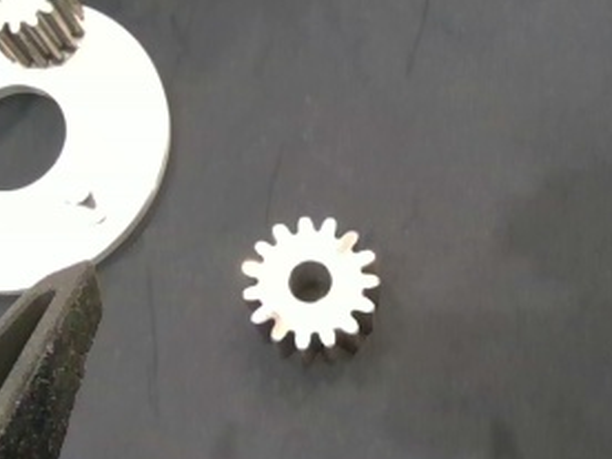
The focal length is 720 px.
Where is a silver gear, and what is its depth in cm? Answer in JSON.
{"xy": [23, 3], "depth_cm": 29.5}
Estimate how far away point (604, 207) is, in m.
0.29
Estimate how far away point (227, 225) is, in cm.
30.3
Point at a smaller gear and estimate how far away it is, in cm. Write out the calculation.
Position in the image: (309, 296)
Opposite edges: (310, 220), (310, 355)
Span in pixels = 355 − 220 = 135 px
True span ≈ 5.0 cm
Distance from the camera = focal length × true span ÷ span in pixels = 720 × 5.0 ÷ 135 = 26.7 cm
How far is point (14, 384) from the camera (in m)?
0.09
